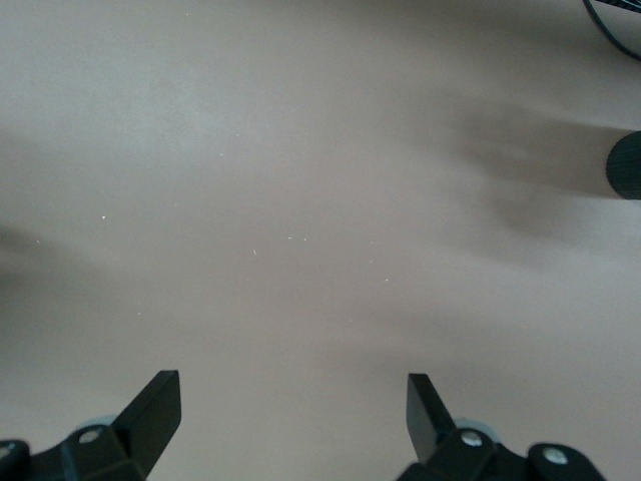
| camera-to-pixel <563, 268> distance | 0.553 m |
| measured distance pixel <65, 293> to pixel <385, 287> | 0.465 m |
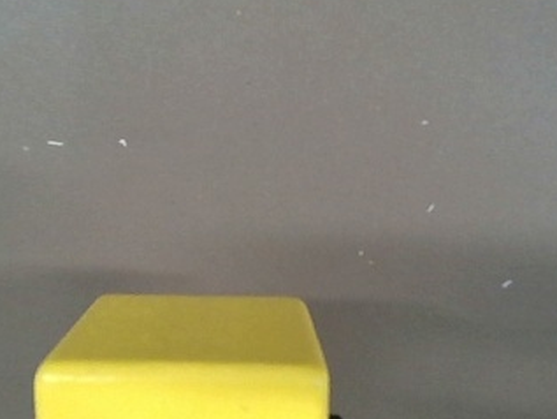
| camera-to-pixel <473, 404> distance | 0.226 m |
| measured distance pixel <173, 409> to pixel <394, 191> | 0.120 m |
